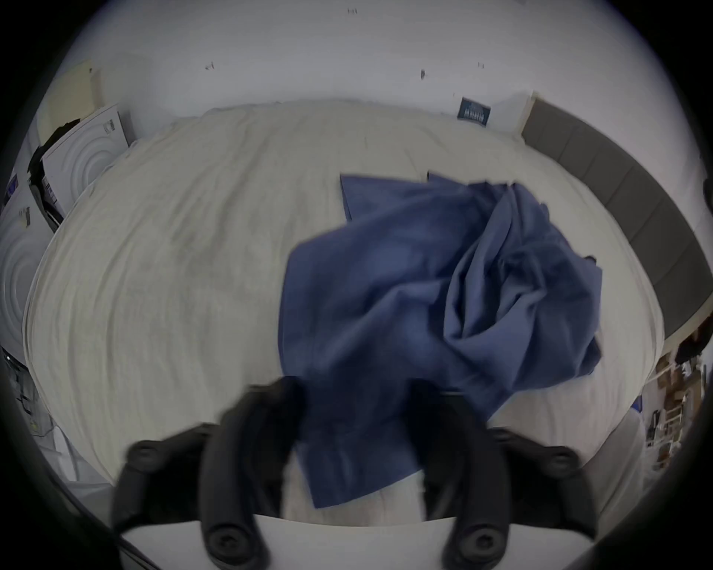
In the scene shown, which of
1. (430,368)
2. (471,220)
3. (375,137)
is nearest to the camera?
(430,368)

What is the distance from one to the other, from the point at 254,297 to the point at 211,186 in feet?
0.591

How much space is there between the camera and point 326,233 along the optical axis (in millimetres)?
167

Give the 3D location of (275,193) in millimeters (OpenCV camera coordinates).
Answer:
(-84, -96, 196)

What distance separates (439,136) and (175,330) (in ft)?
1.792

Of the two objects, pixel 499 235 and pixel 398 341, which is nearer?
pixel 398 341

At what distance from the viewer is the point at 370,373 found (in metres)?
0.121

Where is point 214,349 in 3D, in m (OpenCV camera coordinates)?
(-0.093, 0.041, 0.114)

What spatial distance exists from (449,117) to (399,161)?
71.1 centimetres

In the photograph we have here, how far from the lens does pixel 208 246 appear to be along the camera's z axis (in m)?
0.154

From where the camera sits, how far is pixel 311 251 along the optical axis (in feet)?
0.522

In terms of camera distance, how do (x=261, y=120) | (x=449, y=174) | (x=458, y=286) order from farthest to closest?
(x=261, y=120)
(x=449, y=174)
(x=458, y=286)

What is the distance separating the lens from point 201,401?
0.314 ft

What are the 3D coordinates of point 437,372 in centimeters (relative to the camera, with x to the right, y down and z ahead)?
(5.2, 5.6, 12.4)

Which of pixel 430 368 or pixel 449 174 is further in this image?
pixel 449 174

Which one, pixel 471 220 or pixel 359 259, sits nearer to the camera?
pixel 359 259

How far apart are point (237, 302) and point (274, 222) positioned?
81mm

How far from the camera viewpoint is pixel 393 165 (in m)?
0.250

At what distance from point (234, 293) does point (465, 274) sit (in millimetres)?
172

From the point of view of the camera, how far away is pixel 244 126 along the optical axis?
33.4 cm

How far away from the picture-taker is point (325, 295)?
0.143 metres

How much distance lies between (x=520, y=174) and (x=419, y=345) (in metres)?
0.469

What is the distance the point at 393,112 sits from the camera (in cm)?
48.8
